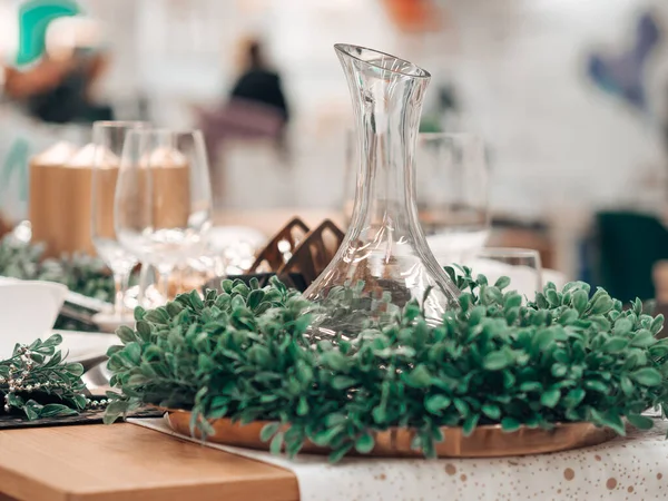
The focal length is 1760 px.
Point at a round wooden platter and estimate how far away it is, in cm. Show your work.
Pixel: (403, 440)
Opposite edges: (169, 423), (614, 436)
Size in pixels = √((614 - 169)² + (436 - 423)²) = 445 px
Real size ≈ 32.8 cm
Depth = focal length · real size / size in pixels = 1760 · 32.8 / 445 = 129.7 cm
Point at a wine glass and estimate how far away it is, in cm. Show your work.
Pixel: (104, 202)
Opposite edges: (106, 121), (117, 315)
Size in pixels = √((117 - 106)² + (315 - 121)²) = 194 px
Real size ≈ 21.7 cm
Depth = focal length · real size / size in pixels = 1760 · 21.7 / 194 = 196.9 cm
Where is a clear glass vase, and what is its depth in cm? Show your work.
Pixel: (382, 207)
Opposite edges: (375, 323), (389, 56)
Size in pixels = √((389 - 375)² + (323 - 56)²) = 267 px
Real size ≈ 21.6 cm
Depth = focal length · real size / size in pixels = 1760 · 21.6 / 267 = 142.4 cm
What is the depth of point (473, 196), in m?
2.154
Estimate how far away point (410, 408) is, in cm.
126.9
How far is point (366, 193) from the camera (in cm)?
144.2
